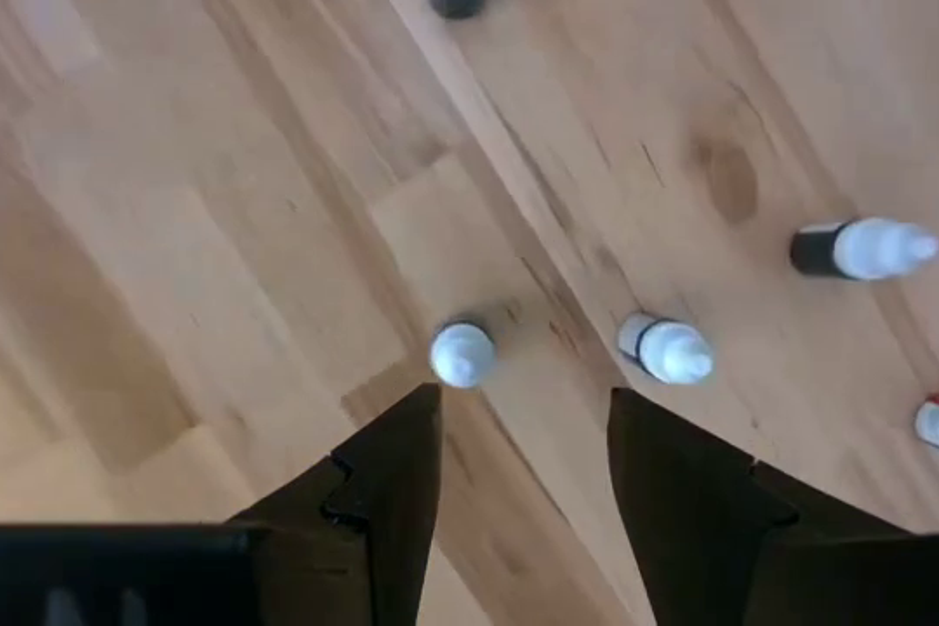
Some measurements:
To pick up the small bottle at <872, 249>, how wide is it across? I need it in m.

0.017 meters.

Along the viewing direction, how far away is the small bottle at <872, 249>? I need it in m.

0.155 meters.

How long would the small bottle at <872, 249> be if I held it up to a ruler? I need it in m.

0.044 meters.

